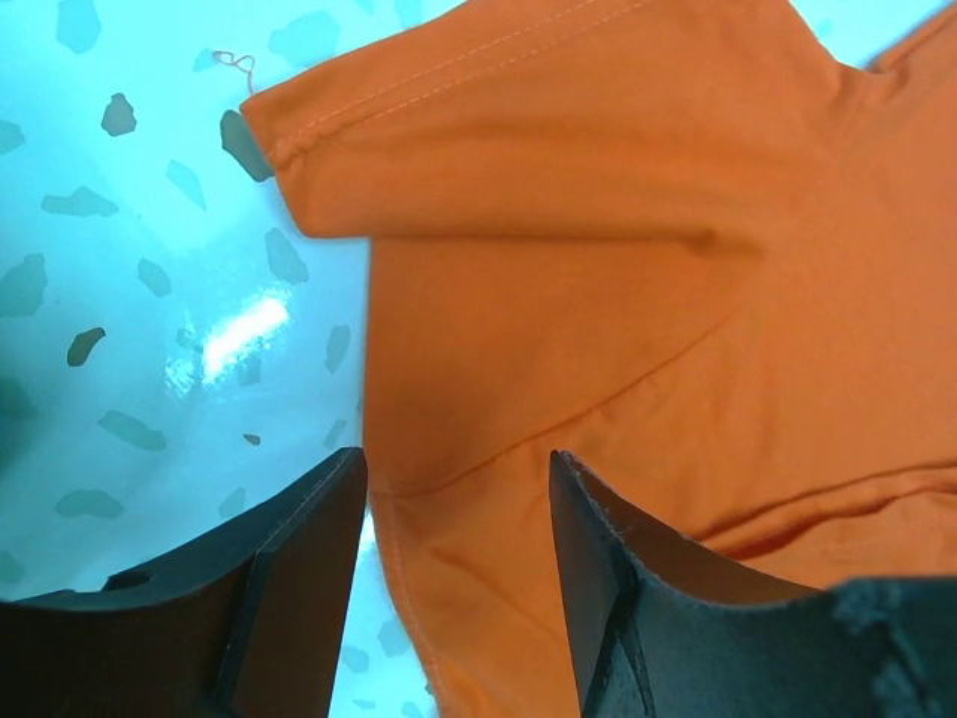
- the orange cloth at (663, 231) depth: 0.190 meters
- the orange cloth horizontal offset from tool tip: 0.066 meters right
